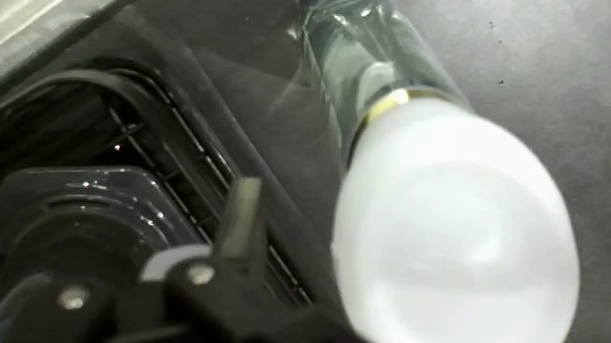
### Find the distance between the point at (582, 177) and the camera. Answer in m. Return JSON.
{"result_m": 0.381}

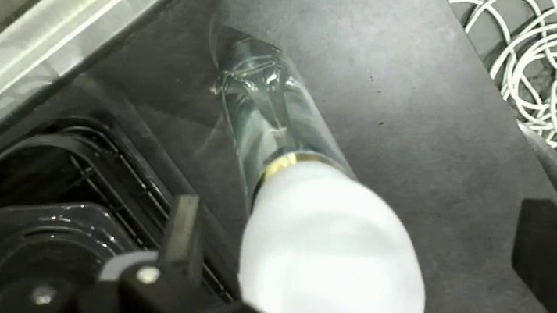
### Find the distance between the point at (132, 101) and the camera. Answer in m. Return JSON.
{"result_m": 0.350}

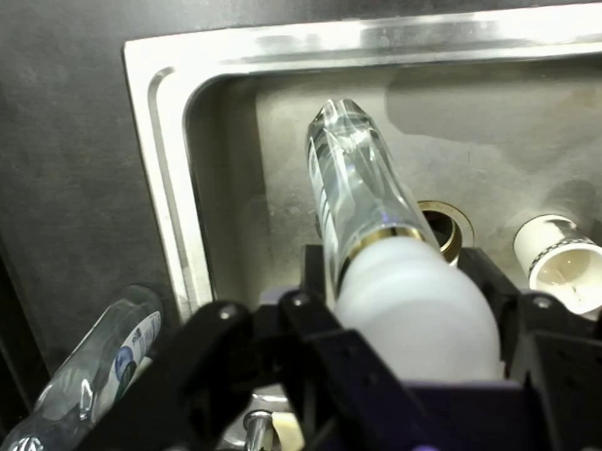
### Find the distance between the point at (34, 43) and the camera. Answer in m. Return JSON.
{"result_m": 0.393}

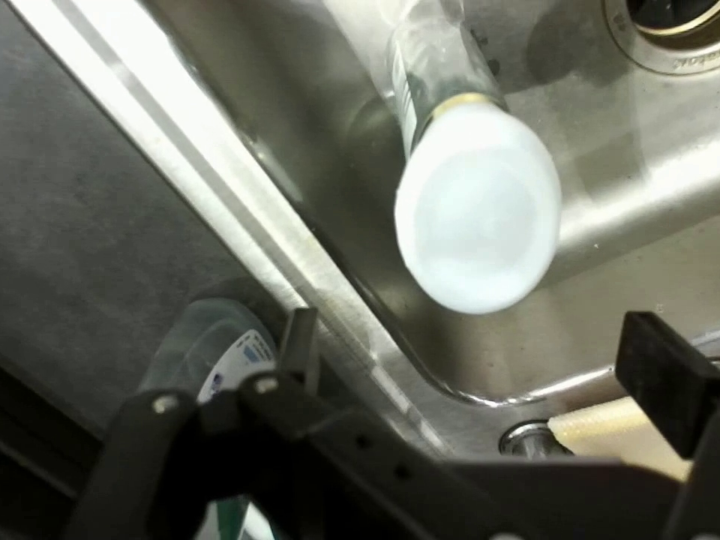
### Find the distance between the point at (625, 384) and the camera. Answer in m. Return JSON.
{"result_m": 0.156}

